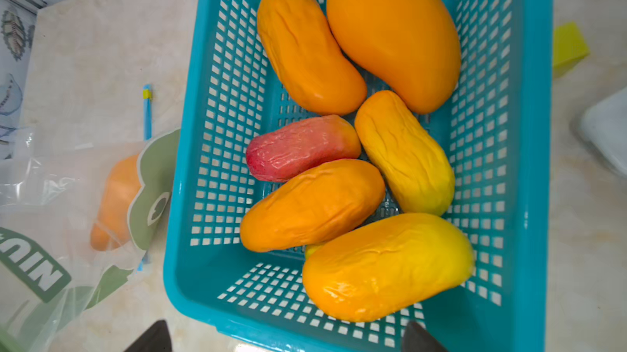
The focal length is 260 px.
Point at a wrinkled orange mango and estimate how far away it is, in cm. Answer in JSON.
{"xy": [323, 82], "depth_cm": 24.8}
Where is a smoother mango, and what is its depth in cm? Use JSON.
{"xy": [411, 160], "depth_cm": 21.1}
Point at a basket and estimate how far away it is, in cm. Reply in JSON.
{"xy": [235, 287], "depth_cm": 24.2}
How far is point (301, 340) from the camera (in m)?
0.182
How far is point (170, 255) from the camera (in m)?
0.228
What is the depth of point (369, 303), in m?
0.173
